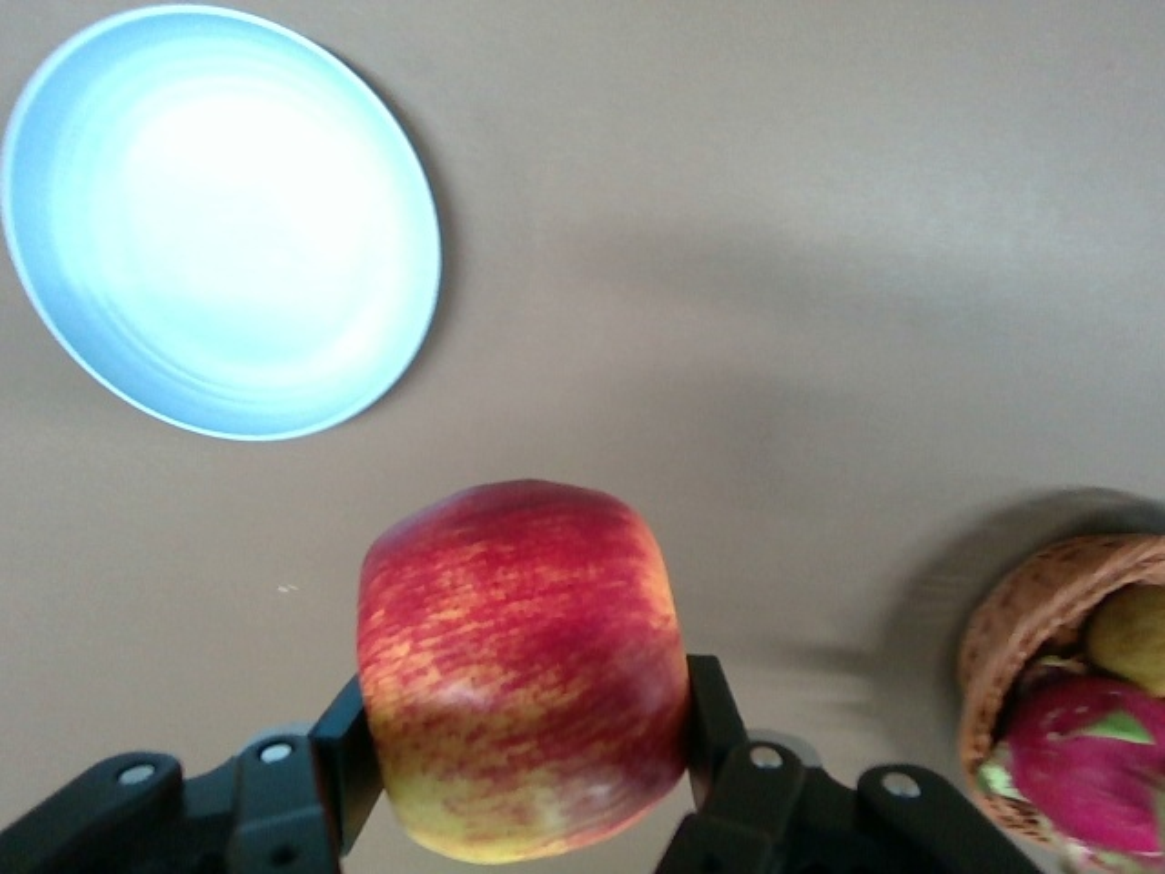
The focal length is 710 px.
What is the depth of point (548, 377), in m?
0.39
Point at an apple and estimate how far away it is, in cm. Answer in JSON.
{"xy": [523, 663], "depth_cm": 11.7}
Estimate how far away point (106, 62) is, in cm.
31.2
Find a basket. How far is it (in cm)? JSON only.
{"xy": [1045, 599], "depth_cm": 39.9}
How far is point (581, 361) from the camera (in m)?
0.39
